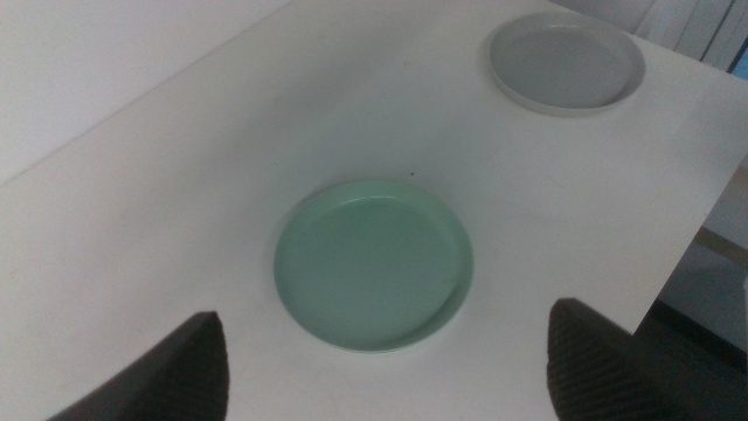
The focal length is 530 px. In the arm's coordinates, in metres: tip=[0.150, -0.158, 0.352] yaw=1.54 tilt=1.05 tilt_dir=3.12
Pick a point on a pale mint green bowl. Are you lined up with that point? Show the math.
Pale mint green bowl: at (374, 266)
Going straight down, the gripper lands: below the picture
Error right in the picture ≈ -0.014 m
Error up in the picture ≈ 0.234 m
Picture right, in the arm's axes = (cos(yaw), sin(yaw)) = (cos(1.54), sin(1.54)) = (0.031, 1.000)
Picture up, in the arm's axes = (-sin(yaw), cos(yaw)) = (-1.000, 0.031)
Move = error right × picture right + error up × picture up = -0.014 × (0.031, 1.000) + 0.234 × (-1.000, 0.031) = (-0.234, -0.007) m
Target = tip + move = (0.150, -0.158) + (-0.234, -0.007) = (-0.084, -0.165) m
Distance to move = √((-0.234)² + (-0.007)²) = 0.234 m
Lined up (within 0.02 m)? 0.234 ≥ 0.02, so no
